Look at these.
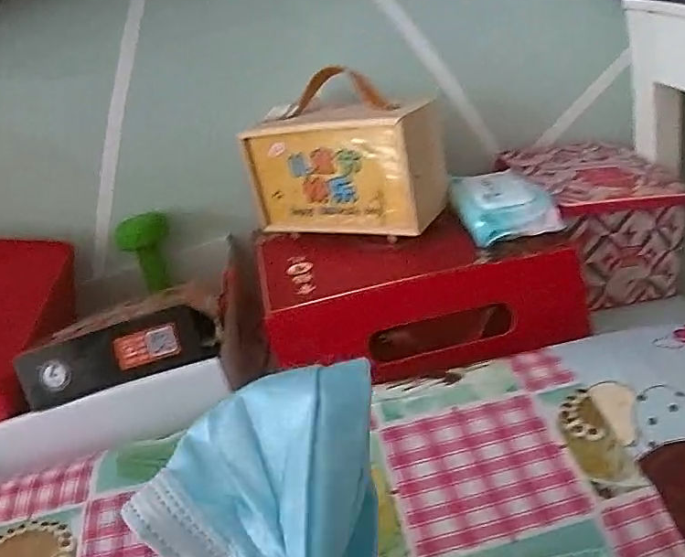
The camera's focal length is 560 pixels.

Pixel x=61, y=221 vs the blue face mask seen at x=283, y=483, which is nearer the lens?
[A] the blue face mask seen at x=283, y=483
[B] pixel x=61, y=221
A
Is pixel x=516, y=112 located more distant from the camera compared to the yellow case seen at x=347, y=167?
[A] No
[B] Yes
B
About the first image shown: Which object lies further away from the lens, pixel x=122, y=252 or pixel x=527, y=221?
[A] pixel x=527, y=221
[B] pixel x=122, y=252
B
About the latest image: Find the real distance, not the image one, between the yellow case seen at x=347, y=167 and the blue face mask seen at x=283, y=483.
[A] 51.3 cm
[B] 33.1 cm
A
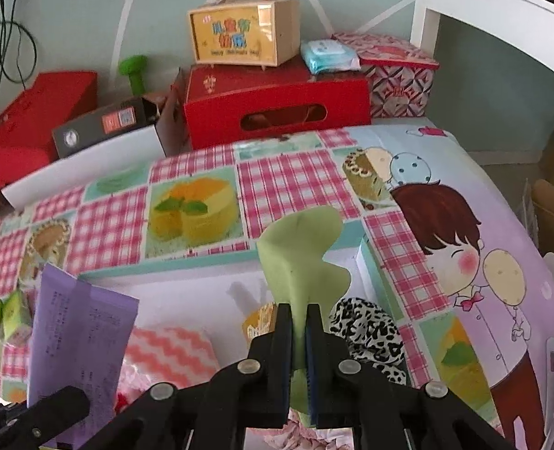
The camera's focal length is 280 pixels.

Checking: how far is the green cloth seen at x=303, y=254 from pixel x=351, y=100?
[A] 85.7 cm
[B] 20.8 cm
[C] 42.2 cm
C
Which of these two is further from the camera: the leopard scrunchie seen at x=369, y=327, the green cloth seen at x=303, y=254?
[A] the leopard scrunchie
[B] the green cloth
A
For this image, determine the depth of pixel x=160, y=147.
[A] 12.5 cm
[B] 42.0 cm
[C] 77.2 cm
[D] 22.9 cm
B
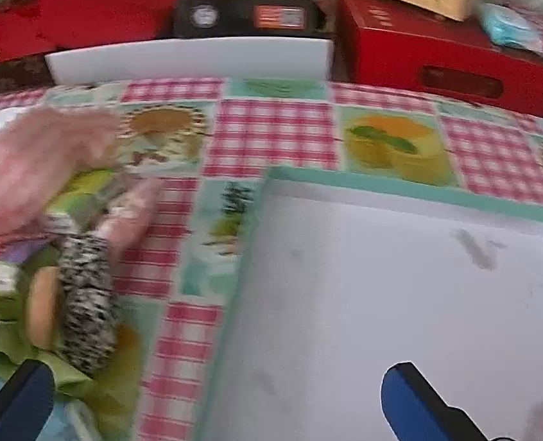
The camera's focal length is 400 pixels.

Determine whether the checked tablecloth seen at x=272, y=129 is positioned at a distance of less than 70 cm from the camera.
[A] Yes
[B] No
A
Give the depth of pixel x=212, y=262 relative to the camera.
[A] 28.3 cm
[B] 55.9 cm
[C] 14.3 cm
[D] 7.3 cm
A
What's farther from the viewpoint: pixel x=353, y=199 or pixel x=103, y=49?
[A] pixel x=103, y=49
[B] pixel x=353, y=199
A
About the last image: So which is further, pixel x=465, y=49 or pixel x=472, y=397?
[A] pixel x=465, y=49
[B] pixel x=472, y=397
A
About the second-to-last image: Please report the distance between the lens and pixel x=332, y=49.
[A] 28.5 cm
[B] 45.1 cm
B
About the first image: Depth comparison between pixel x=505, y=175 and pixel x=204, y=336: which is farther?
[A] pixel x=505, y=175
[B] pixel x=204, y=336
A
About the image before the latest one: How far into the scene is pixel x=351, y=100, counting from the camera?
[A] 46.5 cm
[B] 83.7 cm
A
